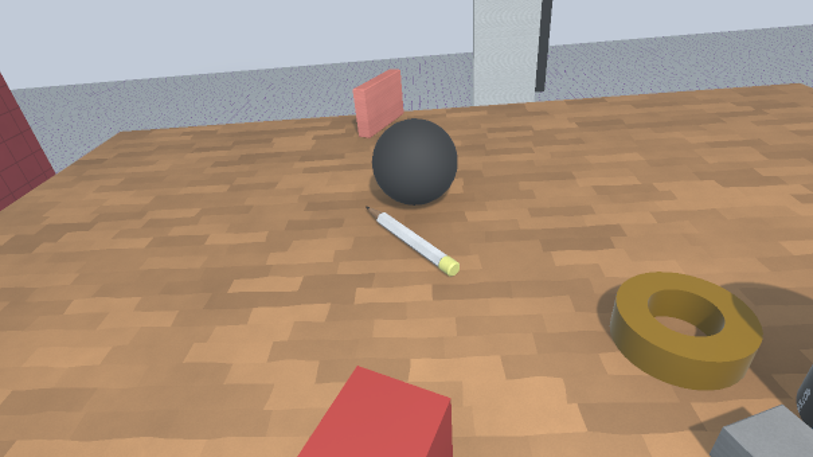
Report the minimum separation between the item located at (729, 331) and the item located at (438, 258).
About 8.8 cm.

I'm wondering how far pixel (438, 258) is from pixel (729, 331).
About 15.0 cm.

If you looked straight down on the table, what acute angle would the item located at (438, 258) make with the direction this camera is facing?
About 33°.

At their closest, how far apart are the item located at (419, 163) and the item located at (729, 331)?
About 13.9 cm.

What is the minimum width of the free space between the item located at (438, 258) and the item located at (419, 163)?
About 1.4 cm.

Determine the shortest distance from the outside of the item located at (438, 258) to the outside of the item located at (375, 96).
About 15.4 cm.

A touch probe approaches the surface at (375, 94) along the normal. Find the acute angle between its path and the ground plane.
About 0°.

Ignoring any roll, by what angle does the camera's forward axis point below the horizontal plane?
About 33°.

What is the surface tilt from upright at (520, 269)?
About 90°.

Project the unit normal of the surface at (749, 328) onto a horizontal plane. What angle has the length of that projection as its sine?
About 0°.

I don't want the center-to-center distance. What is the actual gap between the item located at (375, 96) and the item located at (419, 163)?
About 11.5 cm.

